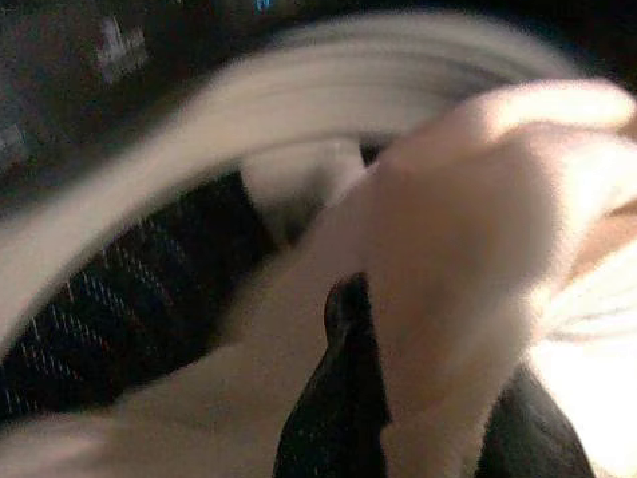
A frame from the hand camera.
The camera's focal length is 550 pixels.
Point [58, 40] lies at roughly 25.1 cm from the camera.
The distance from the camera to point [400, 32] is 35.5 cm.
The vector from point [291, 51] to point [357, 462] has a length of 34.2 cm.
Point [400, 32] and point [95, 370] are 37.3 cm apart.
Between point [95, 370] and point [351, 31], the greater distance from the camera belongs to point [95, 370].
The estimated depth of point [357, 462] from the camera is 6.0 cm.
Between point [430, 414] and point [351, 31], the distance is 33.6 cm.
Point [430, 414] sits 5.9 cm from the camera.
